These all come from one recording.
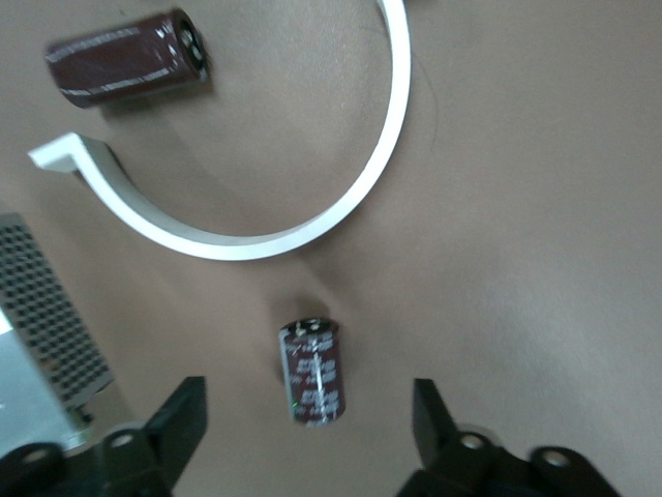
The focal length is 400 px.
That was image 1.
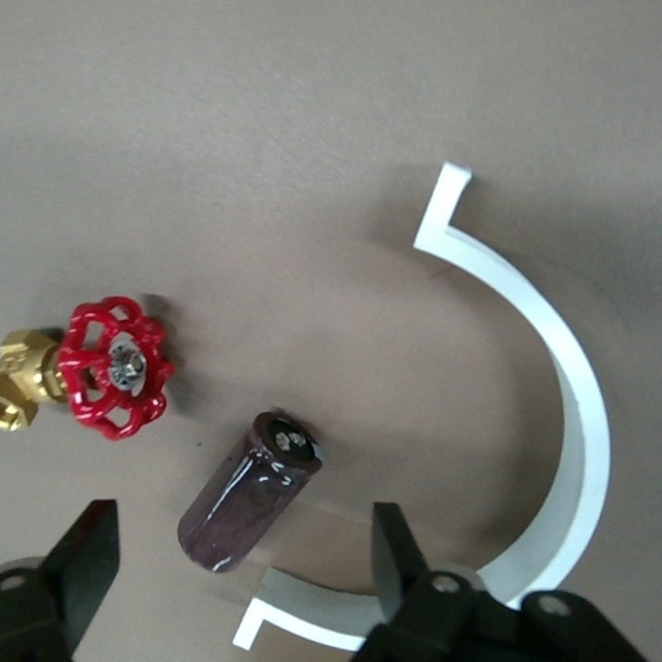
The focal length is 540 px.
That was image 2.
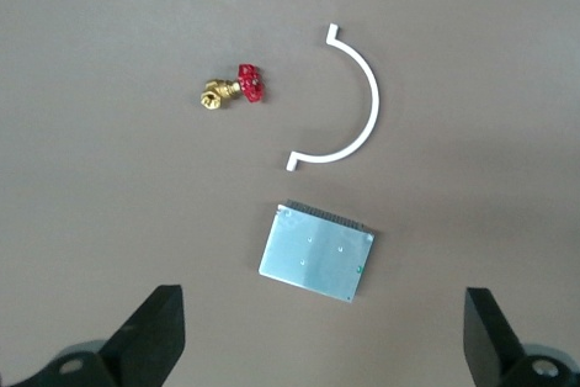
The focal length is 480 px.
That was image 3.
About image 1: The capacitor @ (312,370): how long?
5.2cm
